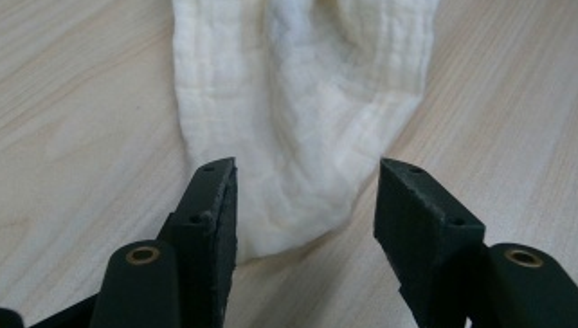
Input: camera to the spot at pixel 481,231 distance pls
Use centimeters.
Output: 7.2cm
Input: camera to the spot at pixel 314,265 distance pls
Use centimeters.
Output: 12.5cm
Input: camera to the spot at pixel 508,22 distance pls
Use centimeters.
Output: 18.1cm
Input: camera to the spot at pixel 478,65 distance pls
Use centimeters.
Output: 16.8cm
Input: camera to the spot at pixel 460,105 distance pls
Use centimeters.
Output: 15.8cm
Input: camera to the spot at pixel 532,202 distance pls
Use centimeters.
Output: 14.2cm
